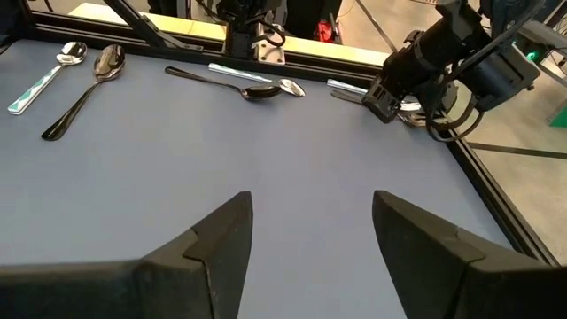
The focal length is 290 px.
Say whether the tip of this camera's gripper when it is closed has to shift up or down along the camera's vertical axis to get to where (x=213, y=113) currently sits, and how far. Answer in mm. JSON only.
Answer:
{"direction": "up", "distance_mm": 85}

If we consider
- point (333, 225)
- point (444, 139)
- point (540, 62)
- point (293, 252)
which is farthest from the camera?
point (540, 62)

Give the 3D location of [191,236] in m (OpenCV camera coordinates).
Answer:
(-0.023, 0.019, 0.072)

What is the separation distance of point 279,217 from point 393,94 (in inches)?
10.62

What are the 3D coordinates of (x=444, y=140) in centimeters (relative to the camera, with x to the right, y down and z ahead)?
(26.9, -3.0, 47.9)

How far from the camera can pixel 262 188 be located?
1.143ft

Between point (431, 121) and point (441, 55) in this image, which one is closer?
point (441, 55)

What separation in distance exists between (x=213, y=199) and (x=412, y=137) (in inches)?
13.49

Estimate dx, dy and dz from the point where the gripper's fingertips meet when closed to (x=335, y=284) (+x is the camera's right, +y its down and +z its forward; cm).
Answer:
(4.1, 10.5, 17.2)

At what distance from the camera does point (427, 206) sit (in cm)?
37.7

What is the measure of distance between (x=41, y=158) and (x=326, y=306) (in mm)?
344

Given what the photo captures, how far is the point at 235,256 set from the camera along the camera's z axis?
81 millimetres

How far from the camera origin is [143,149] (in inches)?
14.04

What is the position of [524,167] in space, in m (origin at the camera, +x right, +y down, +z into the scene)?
(1.633, 0.057, 1.930)

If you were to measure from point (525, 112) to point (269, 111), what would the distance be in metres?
2.960

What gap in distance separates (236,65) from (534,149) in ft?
8.261

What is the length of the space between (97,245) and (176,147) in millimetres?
143

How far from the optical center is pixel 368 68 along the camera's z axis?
0.594 m

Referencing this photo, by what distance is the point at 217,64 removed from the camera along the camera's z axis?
516mm

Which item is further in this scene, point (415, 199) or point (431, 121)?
point (431, 121)

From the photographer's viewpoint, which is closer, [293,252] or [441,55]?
[293,252]

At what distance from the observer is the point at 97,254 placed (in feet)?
0.853

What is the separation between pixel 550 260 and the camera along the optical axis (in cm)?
33.2

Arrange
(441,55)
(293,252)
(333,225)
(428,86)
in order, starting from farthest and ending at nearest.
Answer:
(428,86), (441,55), (333,225), (293,252)

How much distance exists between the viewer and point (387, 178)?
0.400 metres

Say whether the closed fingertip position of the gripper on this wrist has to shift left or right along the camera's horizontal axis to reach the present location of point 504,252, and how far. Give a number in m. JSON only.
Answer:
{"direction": "right", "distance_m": 0.037}

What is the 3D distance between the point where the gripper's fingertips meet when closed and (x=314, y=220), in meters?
0.228
